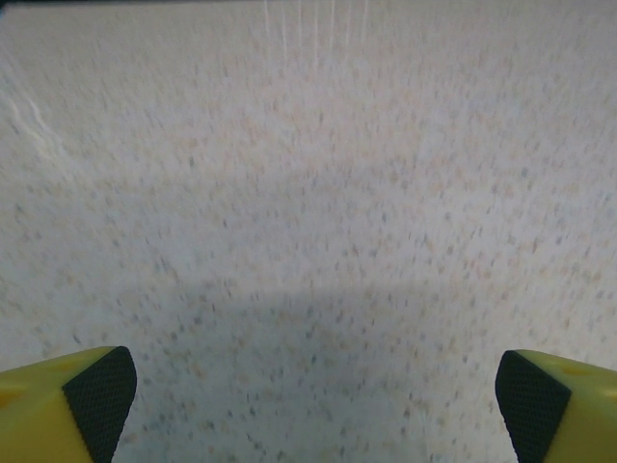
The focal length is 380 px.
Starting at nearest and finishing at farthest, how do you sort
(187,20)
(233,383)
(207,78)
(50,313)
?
1. (233,383)
2. (50,313)
3. (207,78)
4. (187,20)

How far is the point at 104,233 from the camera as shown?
0.210m

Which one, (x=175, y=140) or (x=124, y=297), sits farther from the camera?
(x=175, y=140)

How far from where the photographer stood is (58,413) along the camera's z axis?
68mm

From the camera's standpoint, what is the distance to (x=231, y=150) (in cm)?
25.0

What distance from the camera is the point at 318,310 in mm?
181

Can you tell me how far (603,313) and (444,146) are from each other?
13.0 centimetres

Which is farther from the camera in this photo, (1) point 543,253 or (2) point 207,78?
(2) point 207,78

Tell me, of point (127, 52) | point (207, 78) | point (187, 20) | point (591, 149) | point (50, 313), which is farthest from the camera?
point (187, 20)

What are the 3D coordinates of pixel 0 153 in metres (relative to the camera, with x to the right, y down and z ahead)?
(-0.209, -0.052, 0.252)

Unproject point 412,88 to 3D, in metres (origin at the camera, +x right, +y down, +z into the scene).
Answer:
(0.081, -0.111, 0.290)

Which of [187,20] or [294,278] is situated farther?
[187,20]

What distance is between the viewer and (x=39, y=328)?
17.7 cm

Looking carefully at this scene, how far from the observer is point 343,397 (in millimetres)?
157

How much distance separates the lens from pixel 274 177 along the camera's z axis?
0.234 meters

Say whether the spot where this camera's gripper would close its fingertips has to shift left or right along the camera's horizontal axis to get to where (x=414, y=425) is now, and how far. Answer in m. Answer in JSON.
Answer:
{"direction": "right", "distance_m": 0.041}

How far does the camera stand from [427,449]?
0.476 ft

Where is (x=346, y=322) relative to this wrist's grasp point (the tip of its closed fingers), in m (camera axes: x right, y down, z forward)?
(0.017, 0.009, 0.084)

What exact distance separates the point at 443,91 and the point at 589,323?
0.627 ft

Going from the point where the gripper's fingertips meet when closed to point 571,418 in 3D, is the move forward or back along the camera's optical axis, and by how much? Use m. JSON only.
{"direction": "back", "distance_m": 0.026}

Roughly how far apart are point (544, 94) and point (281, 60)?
209 mm

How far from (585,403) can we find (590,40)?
1.280 feet

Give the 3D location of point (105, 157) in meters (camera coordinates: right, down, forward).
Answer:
(-0.135, -0.049, 0.248)

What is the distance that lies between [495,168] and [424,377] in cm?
14.5

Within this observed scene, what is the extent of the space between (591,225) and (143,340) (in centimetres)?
24.5

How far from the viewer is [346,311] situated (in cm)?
18.1

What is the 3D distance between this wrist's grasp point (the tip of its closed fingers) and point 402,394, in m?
0.082
